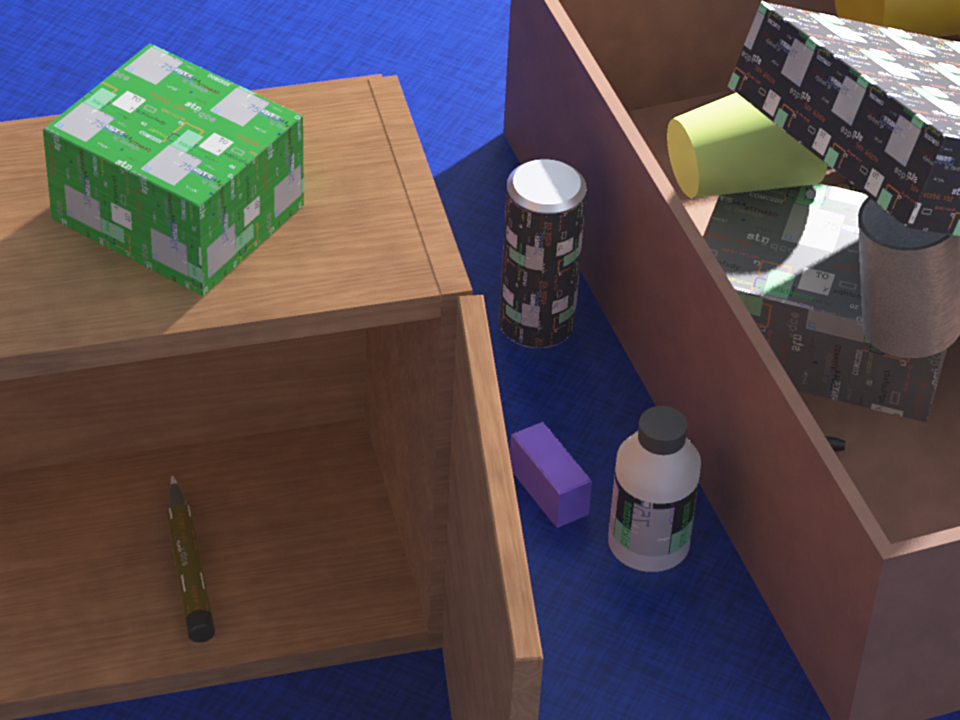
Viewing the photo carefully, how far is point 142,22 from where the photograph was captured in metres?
2.138

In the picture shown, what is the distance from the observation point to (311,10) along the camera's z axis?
2157mm

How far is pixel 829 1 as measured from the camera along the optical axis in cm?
207.3

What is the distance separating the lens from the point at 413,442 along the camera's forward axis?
164.9 cm

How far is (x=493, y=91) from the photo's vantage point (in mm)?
2095

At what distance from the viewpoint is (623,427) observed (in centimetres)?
184.8

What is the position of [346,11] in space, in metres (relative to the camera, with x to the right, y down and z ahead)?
(-0.105, -0.275, 2.158)

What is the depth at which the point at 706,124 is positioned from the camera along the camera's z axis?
185.4 centimetres

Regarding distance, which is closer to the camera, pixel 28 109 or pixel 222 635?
pixel 222 635

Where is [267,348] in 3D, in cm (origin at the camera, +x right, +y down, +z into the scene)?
(-13.6, -0.7, 175.4)

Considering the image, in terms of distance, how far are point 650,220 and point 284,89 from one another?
0.983ft

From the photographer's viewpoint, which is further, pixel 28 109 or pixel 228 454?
pixel 28 109

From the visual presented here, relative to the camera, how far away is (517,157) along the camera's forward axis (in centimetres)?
204.0

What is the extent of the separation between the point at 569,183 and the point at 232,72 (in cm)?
38.9

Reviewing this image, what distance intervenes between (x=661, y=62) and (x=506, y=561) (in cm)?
78.0

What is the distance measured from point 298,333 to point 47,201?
0.168 metres

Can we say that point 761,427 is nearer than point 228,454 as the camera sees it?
Yes
